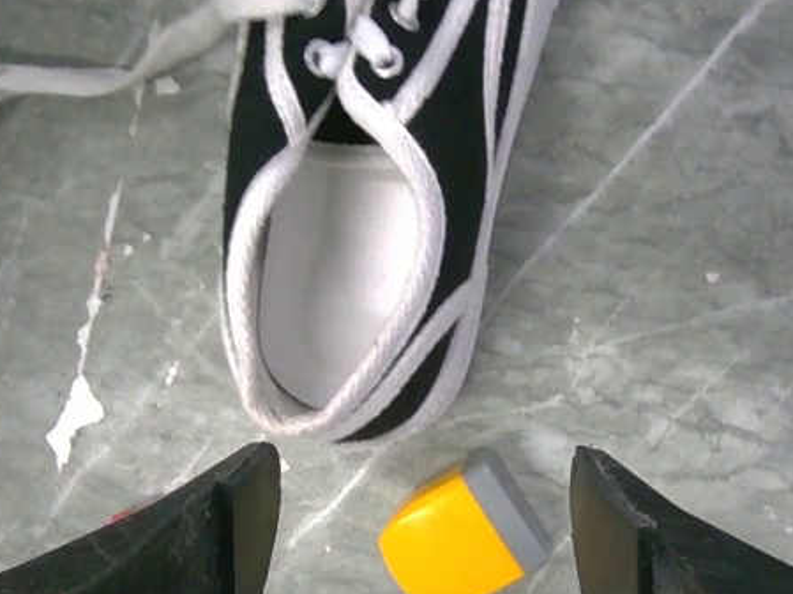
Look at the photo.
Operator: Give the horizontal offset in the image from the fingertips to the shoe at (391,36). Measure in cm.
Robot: left by 1.1 centimetres
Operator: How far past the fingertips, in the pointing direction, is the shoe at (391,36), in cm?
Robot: 11.1 centimetres
